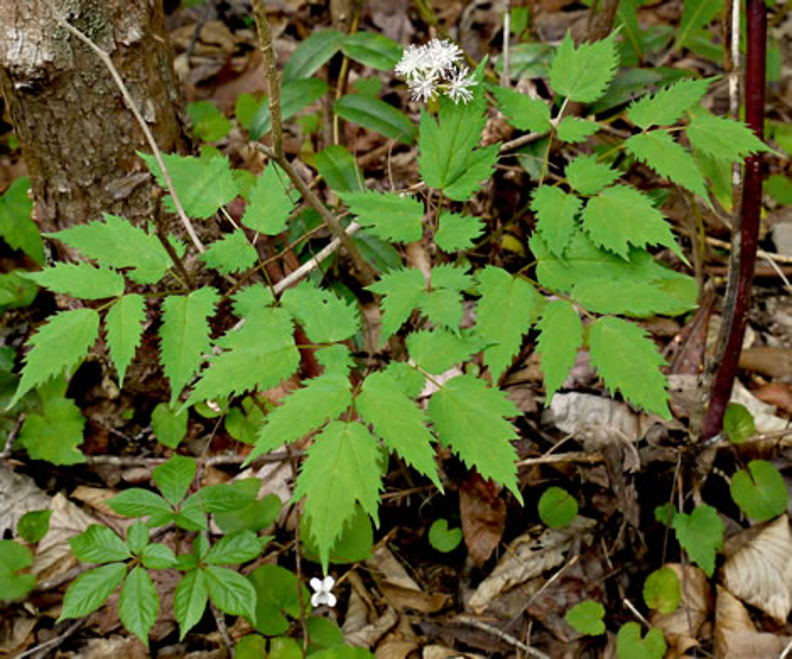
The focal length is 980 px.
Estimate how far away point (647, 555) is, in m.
0.69
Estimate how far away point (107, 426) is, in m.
0.76
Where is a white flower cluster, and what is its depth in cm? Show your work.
Location: (436, 71)
Edges: (402, 56), (471, 87)
Apparent size = √((471 - 402)² + (87 - 56)²) = 76 px
Actual size ≈ 4.4 cm
Depth = focal length · actual size / apparent size = 980 · 4.4 / 76 = 56.7 cm
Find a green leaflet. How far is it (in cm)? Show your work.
Location: (338, 482)
Edges: (325, 571), (353, 423)
Apparent size = √((353 - 325)² + (571 - 423)²) = 151 px
Actual size ≈ 7.6 cm
Depth = focal length · actual size / apparent size = 980 · 7.6 / 151 = 49.3 cm
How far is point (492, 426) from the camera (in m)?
0.52
